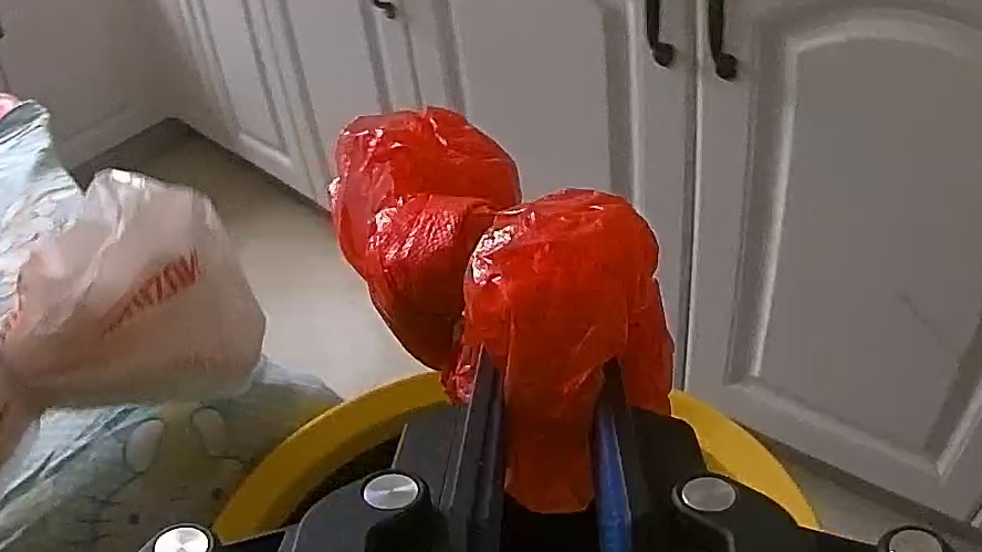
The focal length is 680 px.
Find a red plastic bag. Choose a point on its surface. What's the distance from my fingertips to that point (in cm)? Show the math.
Where the fingertips would meet: at (553, 382), depth: about 12.9 cm
Red plastic bag: at (562, 279), depth: about 10.9 cm
Forward = object depth - fingertip depth = 10.9 - 12.9 = -2.0 cm
Right of the fingertips: about 0.1 cm
Down from the fingertips: about -2.3 cm
Straight-line distance = sqrt(forward^2 + right^2 + down^2) = sqrt((-2.0)^2 + 0.1^2 + (-2.3)^2) = 3.0 cm
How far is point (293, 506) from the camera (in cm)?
28.6
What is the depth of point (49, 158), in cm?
49.7
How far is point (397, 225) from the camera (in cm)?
15.9
